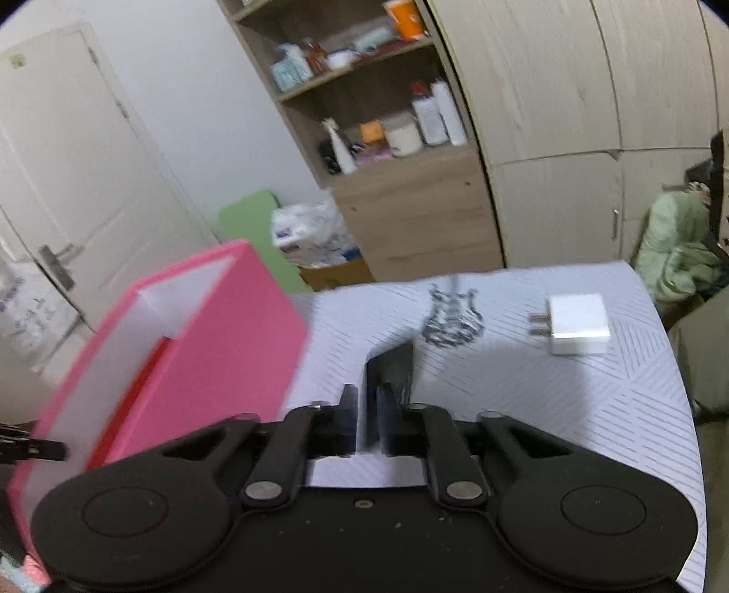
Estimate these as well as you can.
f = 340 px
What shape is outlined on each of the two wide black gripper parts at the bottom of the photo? A circle or oval
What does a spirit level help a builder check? It helps check whether a surface is perfectly horizontal or vertical.
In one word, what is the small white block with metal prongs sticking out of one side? Charger
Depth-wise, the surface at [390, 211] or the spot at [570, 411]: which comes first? spot at [570, 411]
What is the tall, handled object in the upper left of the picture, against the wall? A white door
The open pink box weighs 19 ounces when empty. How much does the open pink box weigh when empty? 19 ounces
